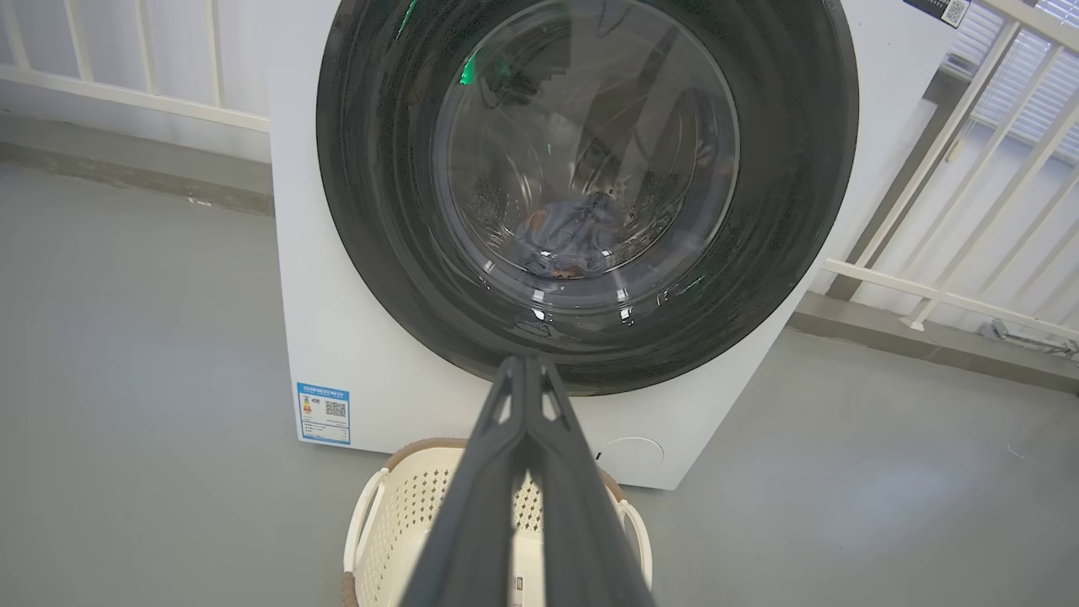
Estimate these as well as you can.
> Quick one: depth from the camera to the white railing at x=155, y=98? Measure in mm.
It's roughly 934 millimeters from the lens.
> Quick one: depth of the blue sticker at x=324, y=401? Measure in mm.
It's roughly 518 millimeters from the lens.
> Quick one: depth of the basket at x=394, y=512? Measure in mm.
It's roughly 454 millimeters from the lens.
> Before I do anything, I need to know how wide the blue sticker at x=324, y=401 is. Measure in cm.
About 6.7 centimeters.
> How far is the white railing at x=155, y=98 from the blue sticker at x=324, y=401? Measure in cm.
It comes to 96.6 centimeters.
